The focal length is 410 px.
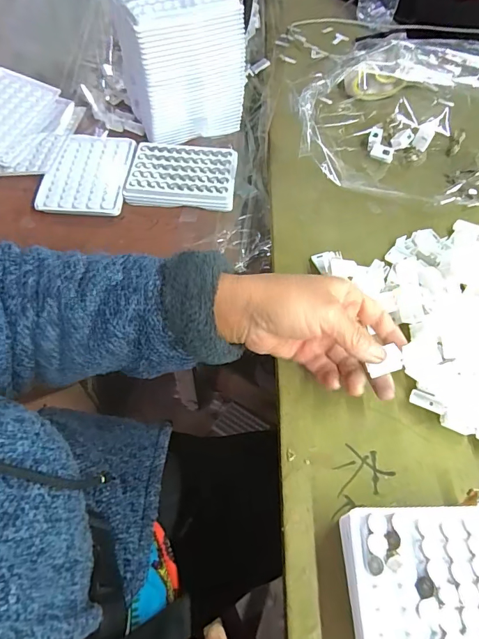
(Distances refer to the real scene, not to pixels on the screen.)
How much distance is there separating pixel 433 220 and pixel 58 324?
384 mm

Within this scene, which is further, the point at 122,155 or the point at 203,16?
the point at 122,155

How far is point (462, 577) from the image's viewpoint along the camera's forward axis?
0.25 meters

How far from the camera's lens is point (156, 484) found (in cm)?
42.7

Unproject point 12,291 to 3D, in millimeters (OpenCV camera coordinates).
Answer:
(-163, -23, 314)

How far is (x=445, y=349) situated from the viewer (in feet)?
1.12

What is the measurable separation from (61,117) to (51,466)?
1.470 feet

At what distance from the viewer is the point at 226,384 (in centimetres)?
103.3

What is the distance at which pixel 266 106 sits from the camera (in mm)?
536

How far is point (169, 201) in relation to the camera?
19.32 inches

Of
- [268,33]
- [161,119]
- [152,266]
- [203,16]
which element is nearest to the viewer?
[152,266]

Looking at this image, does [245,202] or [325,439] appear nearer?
[325,439]

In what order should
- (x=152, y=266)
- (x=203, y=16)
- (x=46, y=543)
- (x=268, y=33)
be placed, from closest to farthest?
(x=46, y=543), (x=152, y=266), (x=203, y=16), (x=268, y=33)

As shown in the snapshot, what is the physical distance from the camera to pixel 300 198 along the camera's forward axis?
1.509ft

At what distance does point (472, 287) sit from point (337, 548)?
24.2cm

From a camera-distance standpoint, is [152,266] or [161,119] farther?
[161,119]

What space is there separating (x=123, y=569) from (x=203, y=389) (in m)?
0.75

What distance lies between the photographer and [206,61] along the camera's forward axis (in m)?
0.47

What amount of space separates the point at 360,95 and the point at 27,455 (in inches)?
22.35

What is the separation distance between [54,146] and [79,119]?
6.0cm

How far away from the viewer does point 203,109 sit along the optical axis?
51.7cm

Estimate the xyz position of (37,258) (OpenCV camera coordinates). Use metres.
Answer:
(-0.154, -0.049, 0.330)

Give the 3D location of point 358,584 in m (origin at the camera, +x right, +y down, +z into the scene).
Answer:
(0.074, 0.161, 0.260)
